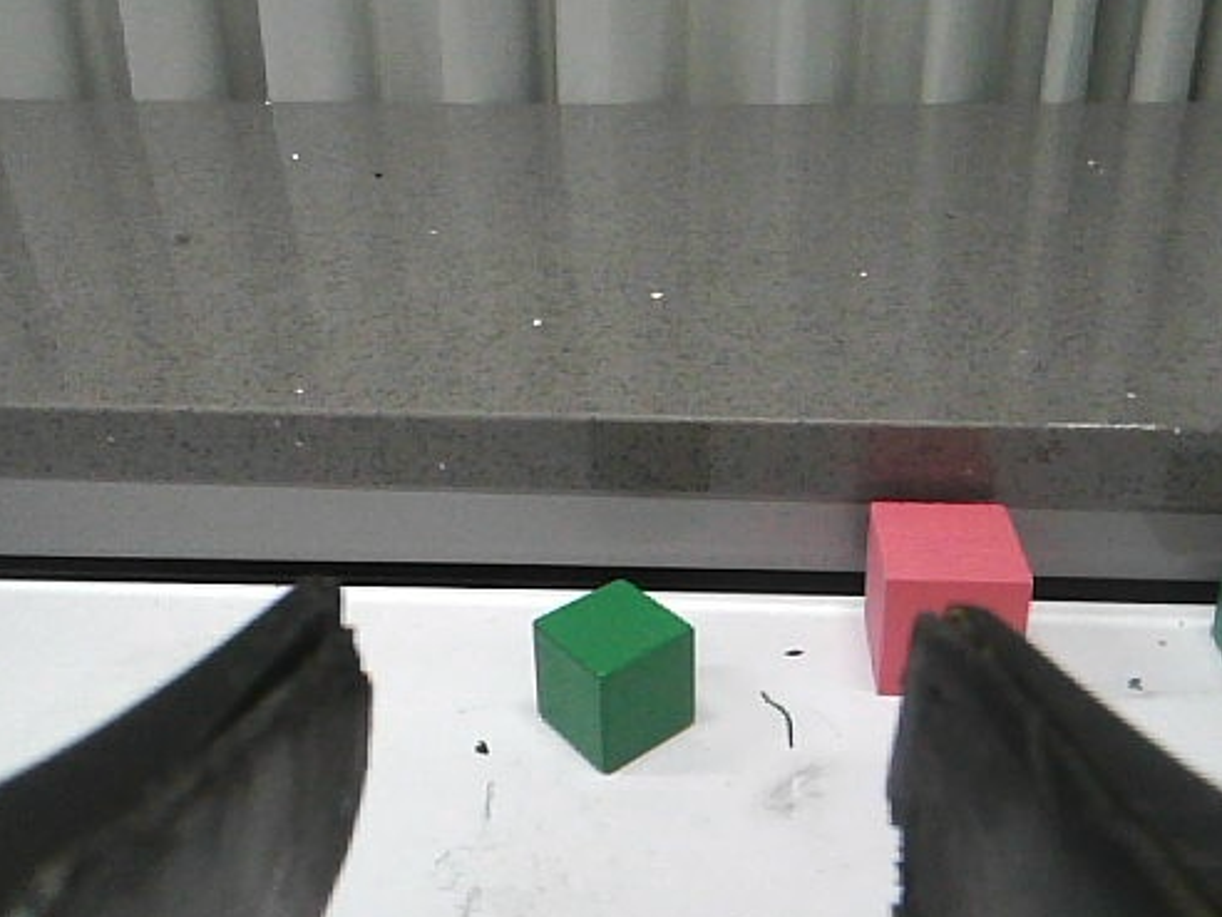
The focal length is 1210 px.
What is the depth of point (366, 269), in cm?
73.6
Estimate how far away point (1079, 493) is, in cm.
55.6
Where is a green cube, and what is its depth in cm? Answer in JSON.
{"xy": [614, 652], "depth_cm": 47.5}
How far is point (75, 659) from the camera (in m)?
0.556
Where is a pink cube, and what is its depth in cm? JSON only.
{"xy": [935, 552], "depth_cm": 51.4}
